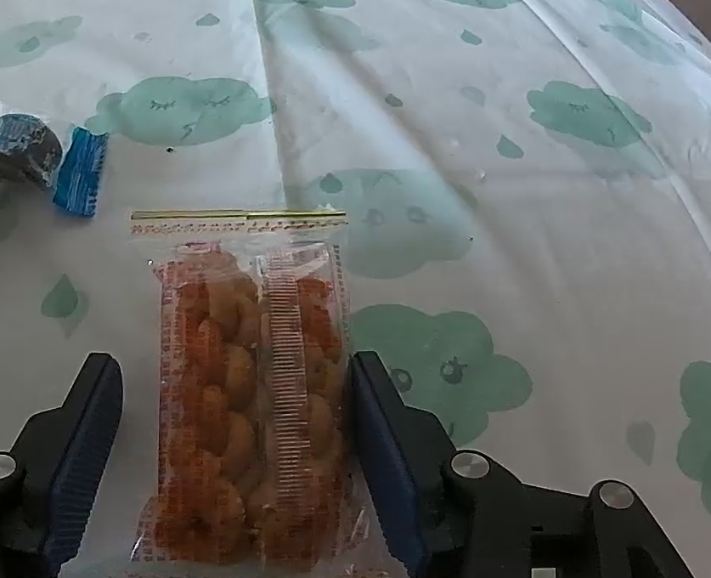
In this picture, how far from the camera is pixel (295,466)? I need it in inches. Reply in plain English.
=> From the look of it, pixel (295,466) is 4.0 inches from the camera.
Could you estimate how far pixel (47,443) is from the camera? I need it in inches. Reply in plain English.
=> The z-distance from the camera to pixel (47,443) is 3.0 inches.
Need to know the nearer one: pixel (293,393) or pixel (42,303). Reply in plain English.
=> In the comparison between pixel (293,393) and pixel (42,303), the closer to the camera is pixel (293,393).
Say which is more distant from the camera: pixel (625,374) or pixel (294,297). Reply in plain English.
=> When pixel (625,374) and pixel (294,297) are compared by camera distance, the farther is pixel (625,374).
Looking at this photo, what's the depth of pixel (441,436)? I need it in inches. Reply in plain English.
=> In camera coordinates, pixel (441,436) has a depth of 3.6 inches.
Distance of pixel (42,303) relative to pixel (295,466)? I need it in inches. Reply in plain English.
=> A straight line from pixel (295,466) to pixel (42,303) would be 3.4 inches long.
